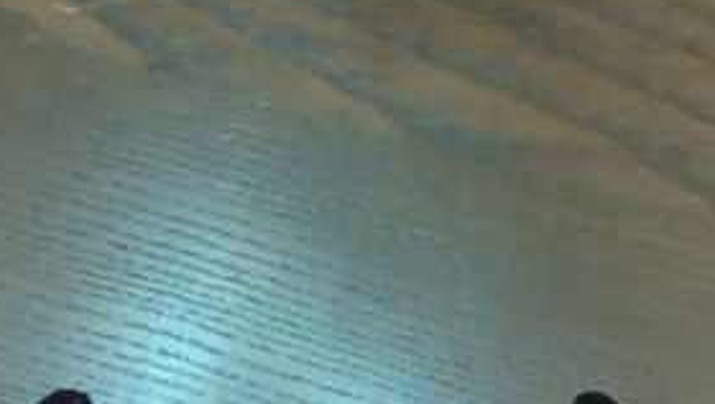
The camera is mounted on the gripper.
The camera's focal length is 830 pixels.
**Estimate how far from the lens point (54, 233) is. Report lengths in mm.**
Approximately 232 mm

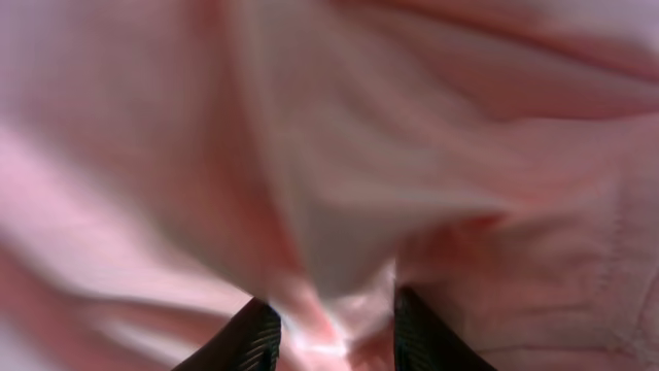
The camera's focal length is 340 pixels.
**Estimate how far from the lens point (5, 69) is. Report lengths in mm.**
Approximately 87 mm

